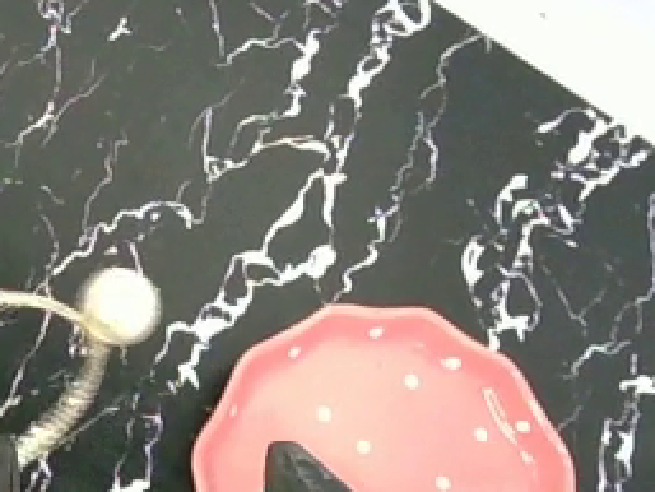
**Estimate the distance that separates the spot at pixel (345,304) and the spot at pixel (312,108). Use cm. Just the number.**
11.1

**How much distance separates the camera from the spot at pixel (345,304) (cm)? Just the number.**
52.3

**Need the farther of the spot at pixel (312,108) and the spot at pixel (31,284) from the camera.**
spot at pixel (312,108)

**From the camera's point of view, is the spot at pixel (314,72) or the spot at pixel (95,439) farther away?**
spot at pixel (314,72)

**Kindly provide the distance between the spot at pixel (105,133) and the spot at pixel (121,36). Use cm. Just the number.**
5.8

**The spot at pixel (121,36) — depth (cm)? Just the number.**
52.5

